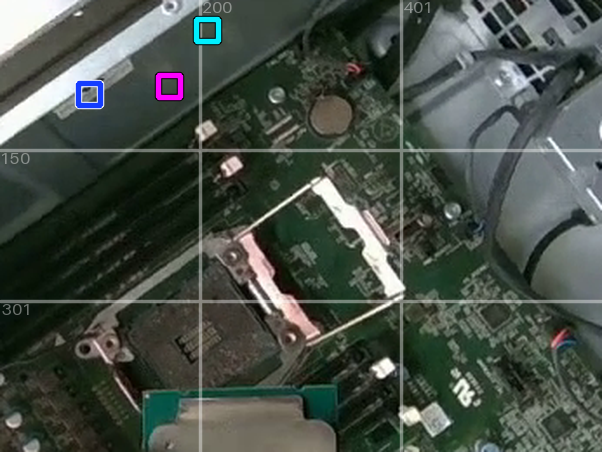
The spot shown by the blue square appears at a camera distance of 22 centimeters.
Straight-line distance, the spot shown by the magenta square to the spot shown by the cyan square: 4 centimeters.
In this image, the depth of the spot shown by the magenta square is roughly 27 centimeters.
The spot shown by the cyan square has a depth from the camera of 25 centimeters.
